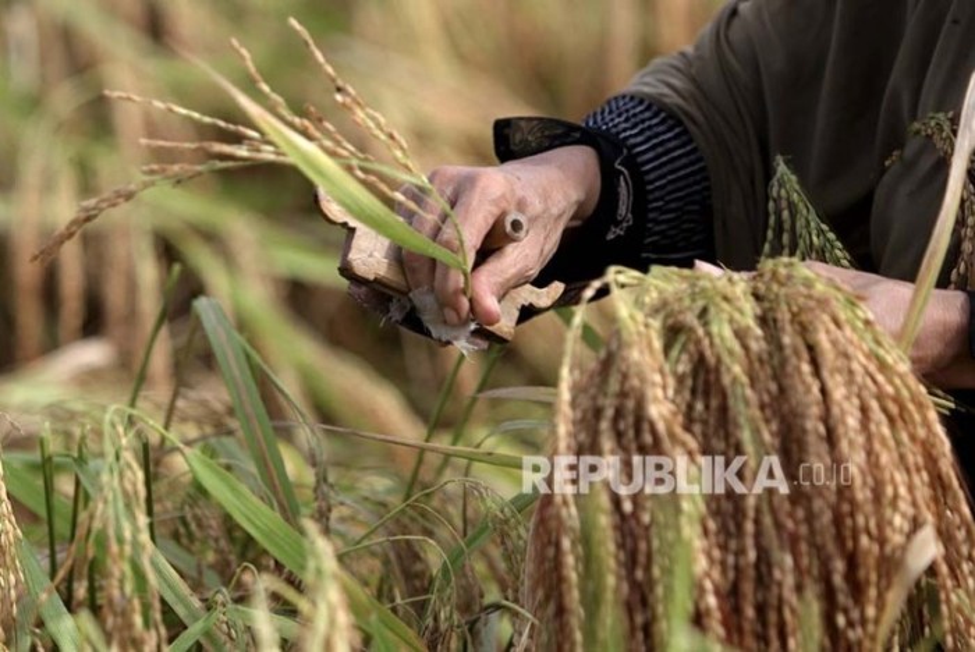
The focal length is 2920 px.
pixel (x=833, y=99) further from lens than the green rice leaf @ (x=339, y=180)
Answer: Yes
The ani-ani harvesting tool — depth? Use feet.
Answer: 5
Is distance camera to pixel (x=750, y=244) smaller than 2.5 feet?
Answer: No
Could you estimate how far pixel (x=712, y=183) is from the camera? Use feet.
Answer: 6
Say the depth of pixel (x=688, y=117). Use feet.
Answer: 6
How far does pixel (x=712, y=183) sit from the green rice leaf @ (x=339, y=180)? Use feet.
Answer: 2
